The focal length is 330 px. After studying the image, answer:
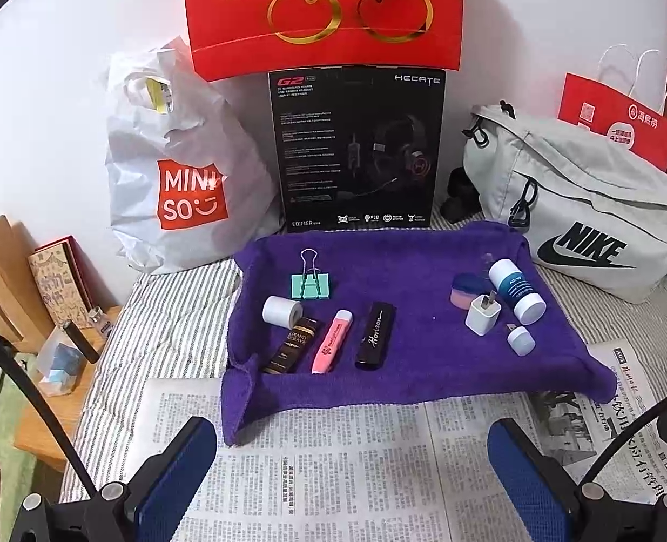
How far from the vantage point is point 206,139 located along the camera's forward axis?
30.4 centimetres

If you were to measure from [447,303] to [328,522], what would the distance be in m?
0.251

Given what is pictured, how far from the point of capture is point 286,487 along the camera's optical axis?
210mm

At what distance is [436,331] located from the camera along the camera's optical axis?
31.7cm

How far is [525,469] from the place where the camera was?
70 millimetres

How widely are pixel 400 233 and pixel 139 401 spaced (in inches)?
13.84

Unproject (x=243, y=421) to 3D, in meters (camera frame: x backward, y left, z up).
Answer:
(-0.249, 0.077, -0.122)

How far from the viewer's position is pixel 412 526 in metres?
0.178

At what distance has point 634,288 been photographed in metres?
0.321

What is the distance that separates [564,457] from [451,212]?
1.263ft

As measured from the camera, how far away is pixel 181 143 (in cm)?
28.6

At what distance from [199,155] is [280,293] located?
0.177 m

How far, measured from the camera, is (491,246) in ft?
1.290

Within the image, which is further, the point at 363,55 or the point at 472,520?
the point at 363,55

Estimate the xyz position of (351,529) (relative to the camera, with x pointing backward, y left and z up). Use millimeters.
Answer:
(-181, -10, -179)

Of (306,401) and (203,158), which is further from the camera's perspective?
(203,158)

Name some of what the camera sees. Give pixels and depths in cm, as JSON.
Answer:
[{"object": "newspaper", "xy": [336, 517], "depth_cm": 18.9}]

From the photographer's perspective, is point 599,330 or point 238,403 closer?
point 238,403
